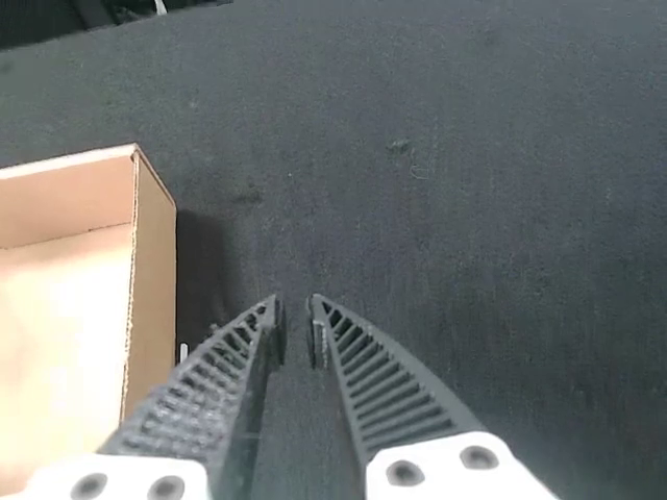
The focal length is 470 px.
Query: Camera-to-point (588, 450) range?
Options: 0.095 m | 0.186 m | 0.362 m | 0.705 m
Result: 0.186 m
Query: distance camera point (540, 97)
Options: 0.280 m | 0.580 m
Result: 0.280 m
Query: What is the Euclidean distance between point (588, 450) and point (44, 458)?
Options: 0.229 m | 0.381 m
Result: 0.229 m
